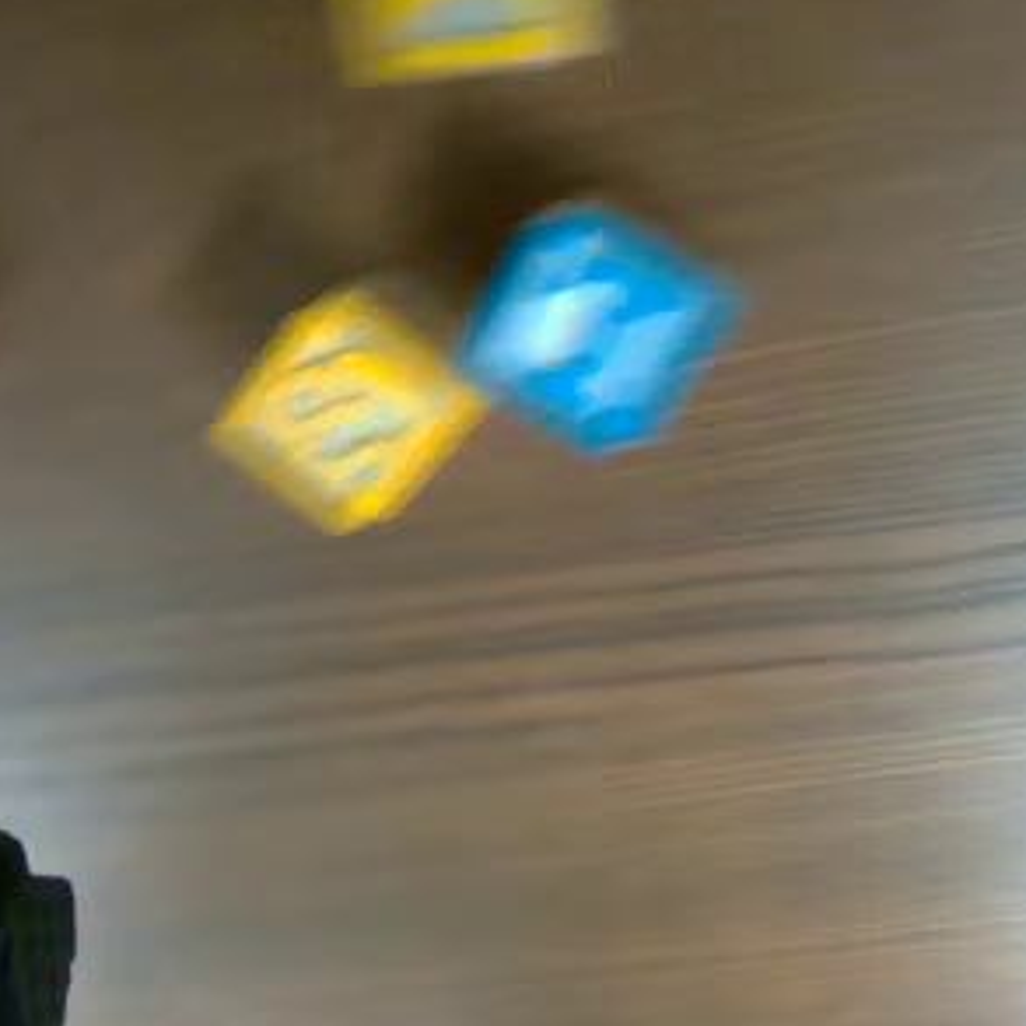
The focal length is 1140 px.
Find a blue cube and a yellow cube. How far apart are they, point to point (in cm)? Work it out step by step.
Blue cube: pixel (607, 316), depth ≈ 18.6 cm
Yellow cube: pixel (348, 411), depth ≈ 19.8 cm
Offset across the image ≈ 4.7 cm
Depth offset = 19.8 − 18.6 = 1.2 cm
Total distance = √(offset across the image² + depth offset²) = √(4.7² + 1.2²) = 4.9 cm
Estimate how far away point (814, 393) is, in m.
0.219
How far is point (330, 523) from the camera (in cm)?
23.7
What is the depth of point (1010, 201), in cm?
20.4
